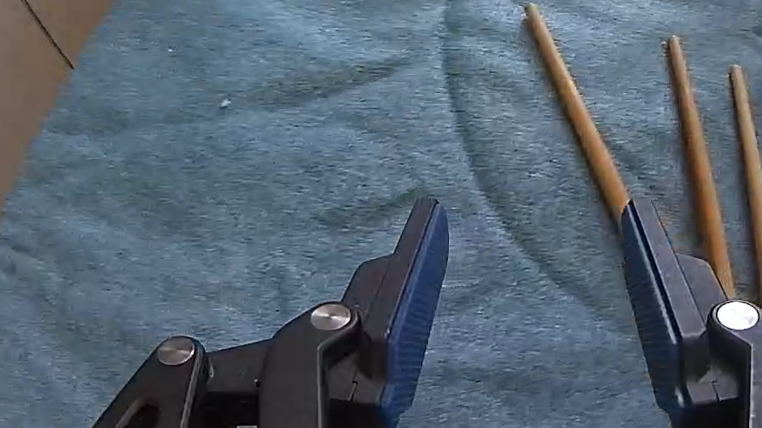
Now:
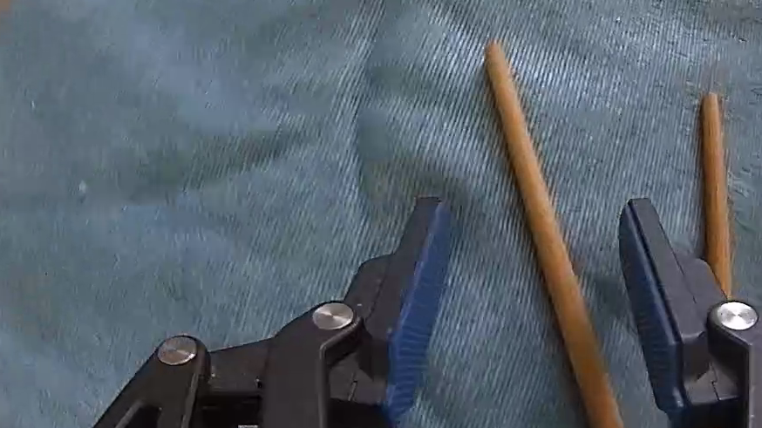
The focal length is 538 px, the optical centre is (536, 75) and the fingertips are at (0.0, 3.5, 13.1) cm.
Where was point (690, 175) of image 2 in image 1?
[665, 85]
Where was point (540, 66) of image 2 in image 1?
[560, 21]
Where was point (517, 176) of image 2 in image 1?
[555, 80]
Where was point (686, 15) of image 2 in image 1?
out of view
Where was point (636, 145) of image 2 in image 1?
[629, 67]
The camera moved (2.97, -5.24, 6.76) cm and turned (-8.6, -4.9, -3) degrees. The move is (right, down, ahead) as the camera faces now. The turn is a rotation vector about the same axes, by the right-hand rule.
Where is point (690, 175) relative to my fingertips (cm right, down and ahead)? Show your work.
In image 1: (665, 85)
Lens distortion: small
Without the rotation = (665, 85) rotated by (8.6, 4.9, 3) degrees = (717, 11)
Parallax in y = 11 − 175 = -164 px
Pixels from centre = 11 − 75 = -64 px
Depth = (focal length × move down − pixels from centre × move ahead) ÷ parallax = (538 × (-5.24) − (-64) × 6.76) ÷ (-164) = (-2819.12 − (-432.64)) ÷ (-164) = -2386.48 ÷ (-164) = 14.6 cm
Right of the camera = (x − centre x) × depth ÷ focal length = (690 − 536) × 14.6 ÷ 538 = 4.2 cm
Down from the camera = (y − centre y) × depth ÷ focal length = (175 − 75) × 14.6 ÷ 538 = 2.7 cm
From the fingertips = (right, down, depth) − fingertips = (4.2, 2.7, 14.6) − (0.0, 3.5, 13.1) = (4.2, -0.8, 1.5) cm
Would the fingertips close on that exact spot? no
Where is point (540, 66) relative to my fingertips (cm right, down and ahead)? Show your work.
In image 1: (560, 21)
Lens distortion: small
Without the rotation = (560, 21) rotated by (8.6, 4.9, 3) degrees = (613, -61)
Parallax in y = -61 − 66 = -127 px
Pixels from centre = -61 − 75 = -136 px
Depth = (focal length × move down − pixels from centre × move ahead) ÷ parallax = (538 × (-5.24) − (-136) × 6.76) ÷ (-127) = (-2819.12 − (-919.36)) ÷ (-127) = -1899.76 ÷ (-127) = 15.0 cm
Right of the camera = (x − centre x) × depth ÷ focal length = (540 − 536) × 15.0 ÷ 538 = 0.1 cm
Down from the camera = (y − centre y) × depth ÷ focal length = (66 − 75) × 15.0 ÷ 538 = -0.3 cm
From the fingertips = (right, down, depth) − fingertips = (0.1, -0.3, 15.0) − (0.0, 3.5, 13.1) = (0.1, -3.8, 1.9) cm
Would the fingertips close on that exact spot? no
